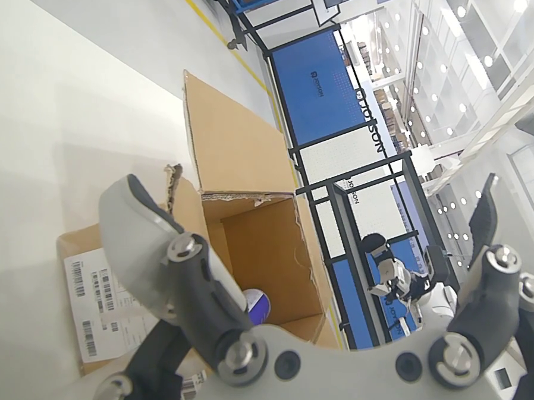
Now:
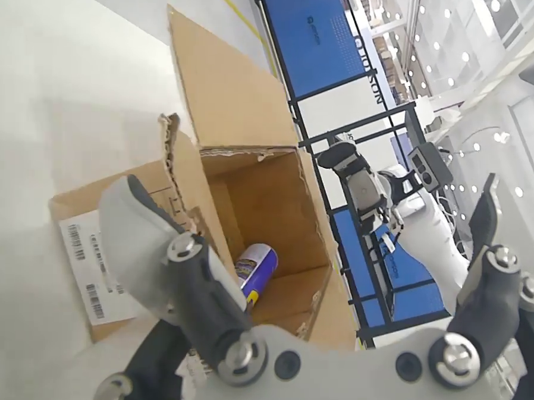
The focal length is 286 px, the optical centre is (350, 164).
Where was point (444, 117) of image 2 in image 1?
[444, 165]
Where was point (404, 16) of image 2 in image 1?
[402, 71]
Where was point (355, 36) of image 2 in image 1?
[356, 89]
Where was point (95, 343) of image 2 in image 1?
[86, 375]
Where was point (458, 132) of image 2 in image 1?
[459, 180]
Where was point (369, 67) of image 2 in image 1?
[370, 117]
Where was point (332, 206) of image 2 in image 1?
[331, 255]
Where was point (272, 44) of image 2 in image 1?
[278, 96]
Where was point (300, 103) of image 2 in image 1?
[302, 150]
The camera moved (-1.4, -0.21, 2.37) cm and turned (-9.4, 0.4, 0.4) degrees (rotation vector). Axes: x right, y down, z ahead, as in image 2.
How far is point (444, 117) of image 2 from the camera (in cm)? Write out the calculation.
In image 1: (444, 165)
Lens distortion: small
With the camera's turn undone = (444, 165) rotated by (9.4, -0.4, -0.4) degrees = (443, 117)
Parallax in x = 443 - 444 = -1 px, too small to triangulate
Estimated depth: about 546.4 cm
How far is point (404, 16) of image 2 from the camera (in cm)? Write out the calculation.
In image 1: (402, 71)
Lens distortion: small
With the camera's turn undone = (402, 71) rotated by (9.4, -0.4, -0.4) degrees = (403, 15)
Parallax in x = 403 - 404 = -1 px, too small to triangulate
Estimated depth: about 476.0 cm
